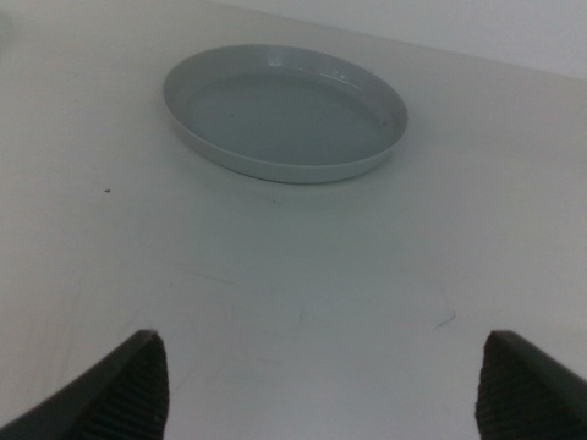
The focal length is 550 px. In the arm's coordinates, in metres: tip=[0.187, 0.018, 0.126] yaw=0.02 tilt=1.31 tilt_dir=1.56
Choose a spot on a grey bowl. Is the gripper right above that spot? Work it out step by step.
Grey bowl: at (283, 111)
Going straight down, the gripper lands: below the picture
Gap right in the picture ≈ -0.010 m
Gap up in the picture ≈ 0.330 m
Picture right, in the arm's axes = (cos(yaw), sin(yaw)) = (cos(0.02), sin(0.02)) = (1.000, 0.020)
Picture up, in the arm's axes = (-sin(yaw), cos(yaw)) = (-0.020, 1.000)
Move = gap right × picture right + gap up × picture up = -0.010 × (1.000, 0.020) + 0.330 × (-0.020, 1.000) = (-0.017, 0.330) m
Goal = tip + move = (0.187, 0.018) + (-0.017, 0.330) = (0.170, 0.348) m
Length of the move = √((-0.017)² + 0.330²) = 0.330 m
Lined up (within 0.02 m)? 0.330 ≥ 0.02, so no
